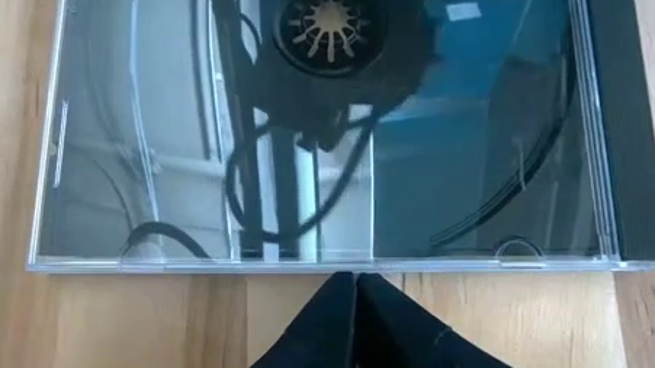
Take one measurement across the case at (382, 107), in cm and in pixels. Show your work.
True span: about 13.6 cm
Opposite edges: (48, 107), (648, 107)
Span in pixels = 648 - 48 = 600 px
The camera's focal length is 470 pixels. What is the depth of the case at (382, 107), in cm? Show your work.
Distance = focal length * true span / span in pixels = 470 * 13.6 / 600 = 10.7 cm
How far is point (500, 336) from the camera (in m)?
0.098
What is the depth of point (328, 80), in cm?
10.8
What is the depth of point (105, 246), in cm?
10.0
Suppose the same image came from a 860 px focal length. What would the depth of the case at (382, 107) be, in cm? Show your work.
Distance = focal length * true span / span in pixels = 860 * 13.6 / 600 = 19.5 cm
